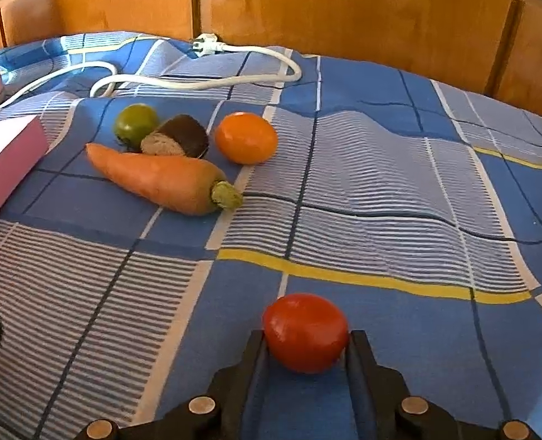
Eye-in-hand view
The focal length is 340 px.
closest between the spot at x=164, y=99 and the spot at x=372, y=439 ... the spot at x=372, y=439
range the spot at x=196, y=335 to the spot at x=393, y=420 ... 0.086 m
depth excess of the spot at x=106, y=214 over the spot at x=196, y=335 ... 0.053 m
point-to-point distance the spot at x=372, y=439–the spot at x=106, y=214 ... 0.177 m
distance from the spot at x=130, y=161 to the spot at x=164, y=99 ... 0.105 m
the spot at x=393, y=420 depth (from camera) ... 0.068 m
